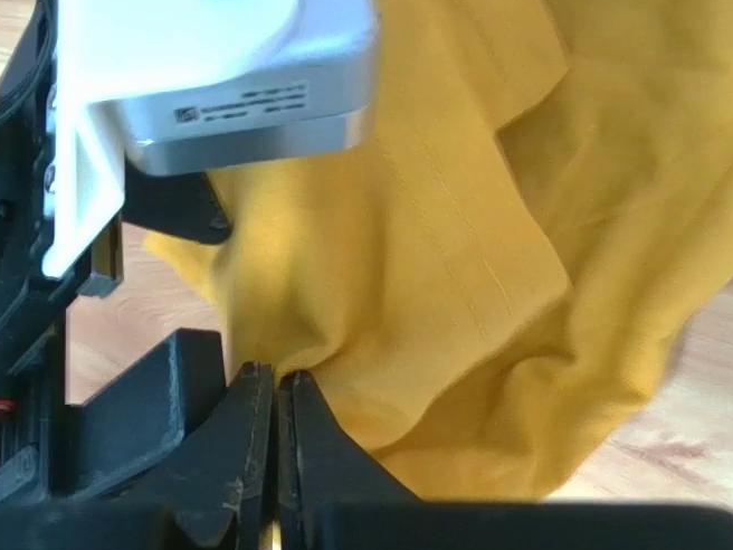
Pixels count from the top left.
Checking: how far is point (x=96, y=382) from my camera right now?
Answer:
0.366 m
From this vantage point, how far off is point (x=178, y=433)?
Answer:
0.123 m
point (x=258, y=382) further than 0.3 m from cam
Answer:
no
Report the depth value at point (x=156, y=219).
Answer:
0.249 m
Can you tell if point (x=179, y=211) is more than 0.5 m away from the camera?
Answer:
no
